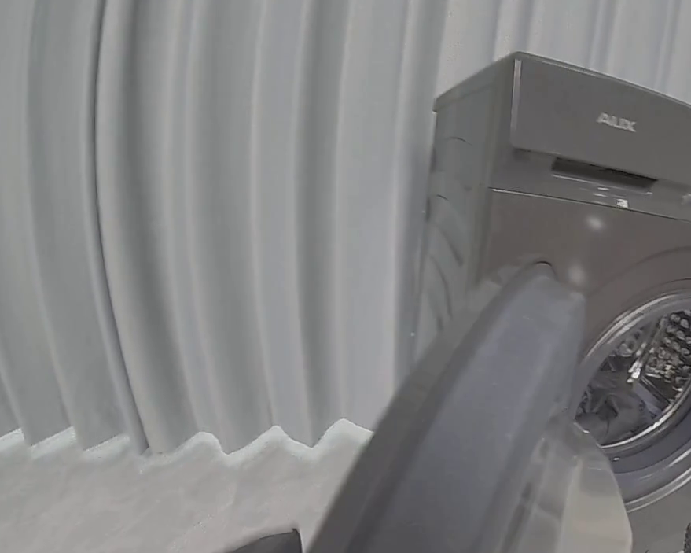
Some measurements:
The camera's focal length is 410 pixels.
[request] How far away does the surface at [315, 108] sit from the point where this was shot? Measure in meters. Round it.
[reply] 0.81 meters
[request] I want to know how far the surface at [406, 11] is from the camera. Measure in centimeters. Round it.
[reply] 74 centimeters
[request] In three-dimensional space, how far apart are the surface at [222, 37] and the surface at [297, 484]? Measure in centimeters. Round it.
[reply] 96 centimeters
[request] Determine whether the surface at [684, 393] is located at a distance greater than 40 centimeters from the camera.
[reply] yes
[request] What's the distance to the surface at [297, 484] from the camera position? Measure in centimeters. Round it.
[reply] 92 centimeters
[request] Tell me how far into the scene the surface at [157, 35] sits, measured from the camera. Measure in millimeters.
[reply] 772 millimeters
